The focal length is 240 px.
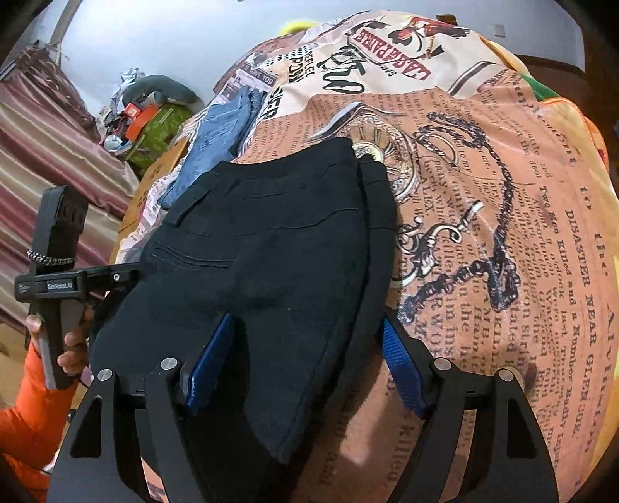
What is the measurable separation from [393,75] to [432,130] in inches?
5.25

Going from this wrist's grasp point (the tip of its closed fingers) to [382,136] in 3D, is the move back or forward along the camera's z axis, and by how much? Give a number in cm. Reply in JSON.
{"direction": "forward", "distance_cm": 5.4}

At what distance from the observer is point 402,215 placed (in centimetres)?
14.5

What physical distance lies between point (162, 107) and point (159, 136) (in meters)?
0.262

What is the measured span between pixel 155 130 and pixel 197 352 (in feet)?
5.541

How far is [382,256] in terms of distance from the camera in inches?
4.71

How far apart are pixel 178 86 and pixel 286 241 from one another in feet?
5.820

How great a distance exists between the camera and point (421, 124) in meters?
0.188

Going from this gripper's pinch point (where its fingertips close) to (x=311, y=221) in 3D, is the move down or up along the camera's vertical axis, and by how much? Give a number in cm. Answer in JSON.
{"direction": "up", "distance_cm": 5.8}

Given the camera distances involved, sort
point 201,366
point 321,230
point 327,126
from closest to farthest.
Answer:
point 201,366 < point 321,230 < point 327,126

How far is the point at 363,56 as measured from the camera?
1.055 ft

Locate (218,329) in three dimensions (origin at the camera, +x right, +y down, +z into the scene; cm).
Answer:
(-3.7, 3.1, 9.6)

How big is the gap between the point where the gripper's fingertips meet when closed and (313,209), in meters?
0.069

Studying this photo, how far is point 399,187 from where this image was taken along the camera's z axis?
159mm

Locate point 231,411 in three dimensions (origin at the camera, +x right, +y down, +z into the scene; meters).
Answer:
(-0.032, 0.069, 0.088)

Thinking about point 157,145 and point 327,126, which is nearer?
point 327,126

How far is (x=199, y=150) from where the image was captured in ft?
1.557

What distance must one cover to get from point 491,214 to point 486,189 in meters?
0.041

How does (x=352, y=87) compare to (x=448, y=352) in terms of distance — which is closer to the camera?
(x=448, y=352)

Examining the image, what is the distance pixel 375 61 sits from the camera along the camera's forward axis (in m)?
0.298

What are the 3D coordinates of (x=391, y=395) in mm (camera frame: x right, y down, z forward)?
(42, 65, 94)

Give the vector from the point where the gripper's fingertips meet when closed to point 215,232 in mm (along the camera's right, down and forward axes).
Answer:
(-67, -55, 41)

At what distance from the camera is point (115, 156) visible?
4.182 feet

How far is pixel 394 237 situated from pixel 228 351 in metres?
0.104

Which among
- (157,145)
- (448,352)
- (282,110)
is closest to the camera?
(448,352)

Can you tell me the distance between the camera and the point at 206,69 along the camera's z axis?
1137 millimetres

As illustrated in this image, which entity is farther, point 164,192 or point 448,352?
point 164,192
